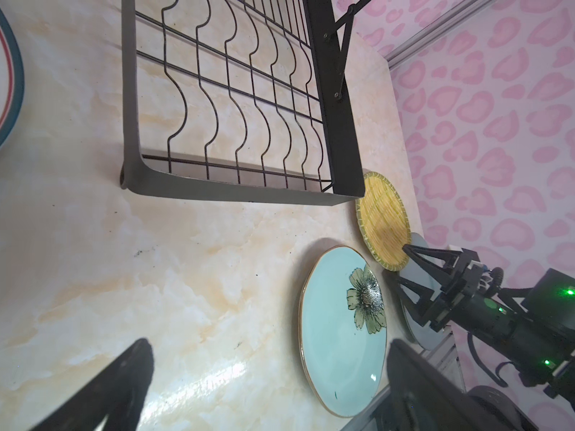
1. Out of the teal flower plate at (335, 347) and pixel (512, 101), which one is the farther away?
I think pixel (512, 101).
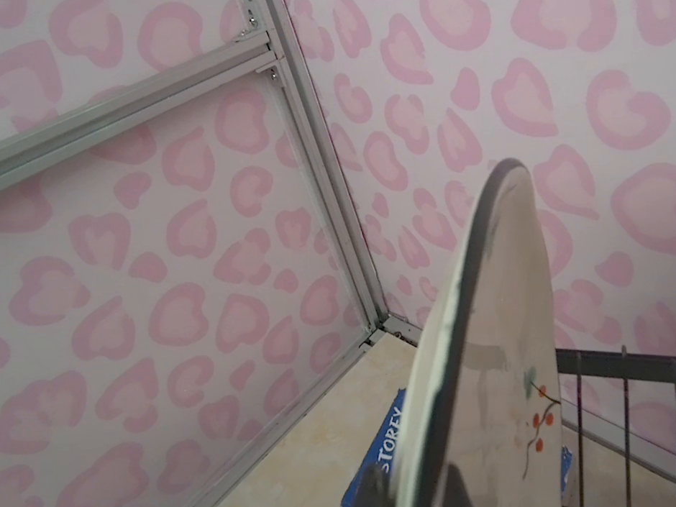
2. Out of pixel (224, 390) and pixel (29, 9), which one is the farther away?
I think pixel (224, 390).
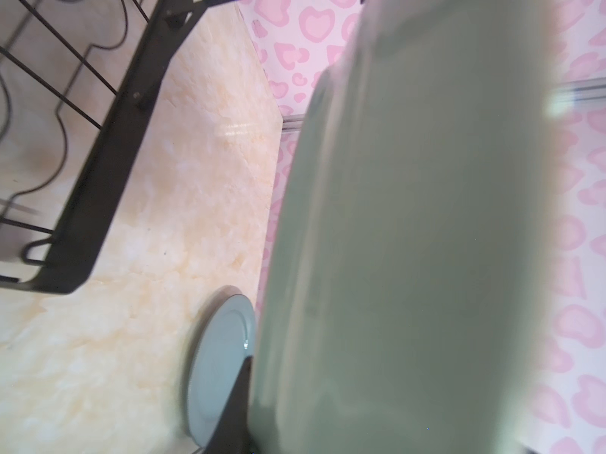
3. Out of pixel (560, 36) and the grey-blue plate at (220, 361), which one is the farther away?
I think pixel (560, 36).
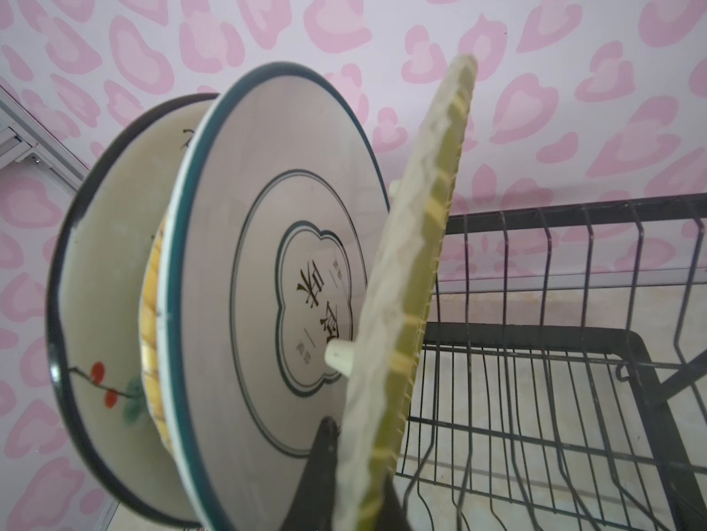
4. Out of pixel (9, 70) and the round yellow woven plate at (412, 275), which one is the farther away?
I think pixel (9, 70).
